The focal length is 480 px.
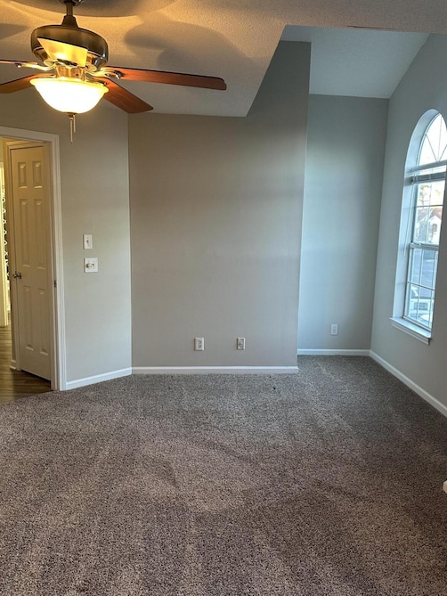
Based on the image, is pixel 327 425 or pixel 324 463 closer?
pixel 324 463

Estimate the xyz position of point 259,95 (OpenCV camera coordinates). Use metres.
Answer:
(0.34, -1.86, 4.44)

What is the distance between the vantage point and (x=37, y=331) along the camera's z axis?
4638 millimetres

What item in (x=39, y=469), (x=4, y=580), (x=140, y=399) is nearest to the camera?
(x=4, y=580)

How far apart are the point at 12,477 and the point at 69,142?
8.91ft

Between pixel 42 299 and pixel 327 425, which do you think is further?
pixel 42 299

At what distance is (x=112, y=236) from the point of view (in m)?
4.54

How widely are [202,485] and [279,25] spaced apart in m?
2.51

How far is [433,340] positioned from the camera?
4.04 meters

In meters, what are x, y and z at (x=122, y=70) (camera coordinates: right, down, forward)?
(-0.44, -0.99, 2.13)

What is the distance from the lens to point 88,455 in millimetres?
3140

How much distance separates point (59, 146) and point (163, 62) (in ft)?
4.87

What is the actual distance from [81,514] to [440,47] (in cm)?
440

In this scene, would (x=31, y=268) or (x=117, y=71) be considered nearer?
(x=117, y=71)

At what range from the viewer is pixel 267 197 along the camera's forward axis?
15.1ft

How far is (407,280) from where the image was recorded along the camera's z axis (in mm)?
4788

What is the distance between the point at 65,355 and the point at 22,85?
8.53 ft

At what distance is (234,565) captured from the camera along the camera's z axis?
2124 mm

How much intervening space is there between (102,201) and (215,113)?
1308 mm

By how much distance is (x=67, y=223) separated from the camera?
4232mm

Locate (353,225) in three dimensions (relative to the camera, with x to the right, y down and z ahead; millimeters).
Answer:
(1458, -803, 5279)

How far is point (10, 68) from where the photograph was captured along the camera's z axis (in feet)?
10.9

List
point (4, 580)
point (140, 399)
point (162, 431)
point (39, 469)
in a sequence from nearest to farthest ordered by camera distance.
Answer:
point (4, 580) < point (39, 469) < point (162, 431) < point (140, 399)
